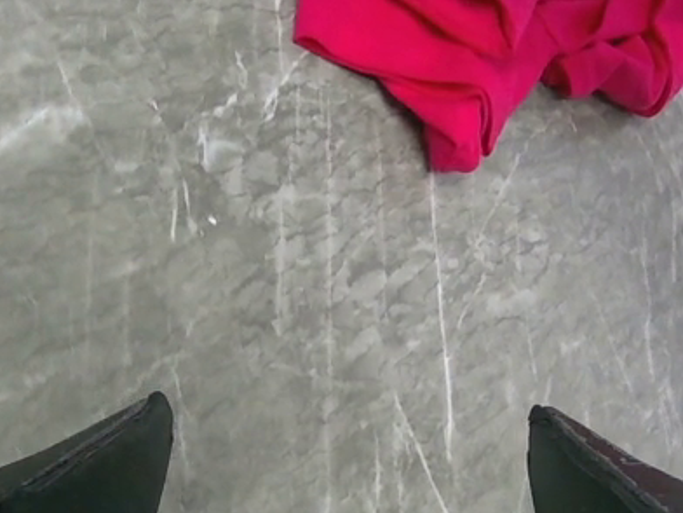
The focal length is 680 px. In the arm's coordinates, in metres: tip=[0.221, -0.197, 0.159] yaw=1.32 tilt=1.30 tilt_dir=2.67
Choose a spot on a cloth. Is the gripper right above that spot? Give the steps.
Cloth: at (464, 9)
Spot straight below the gripper: (116, 479)
Offset right in the image ≈ 0.142 m
Offset up in the image ≈ 0.275 m
Image right, in the arm's axes = (cos(yaw), sin(yaw)) = (cos(1.32), sin(1.32)) = (0.248, 0.969)
Image up, in the arm's axes = (-sin(yaw), cos(yaw)) = (-0.969, 0.248)
Move = offset right * image right + offset up * image up = 0.142 * (0.248, 0.969) + 0.275 * (-0.969, 0.248) = (-0.231, 0.206) m
Target = tip + move = (0.221, -0.197) + (-0.231, 0.206) = (-0.010, 0.009) m
Length of the move = sqrt((-0.231)^2 + 0.206^2) = 0.310 m
Lined up (within 0.02 m)? 0.310 >= 0.02, so no
